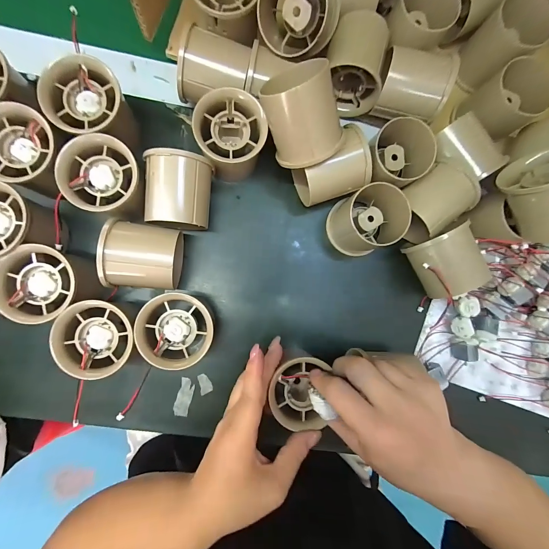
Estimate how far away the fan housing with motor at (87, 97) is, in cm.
22.5
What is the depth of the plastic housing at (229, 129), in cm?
23.2
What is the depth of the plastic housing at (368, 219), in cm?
24.6
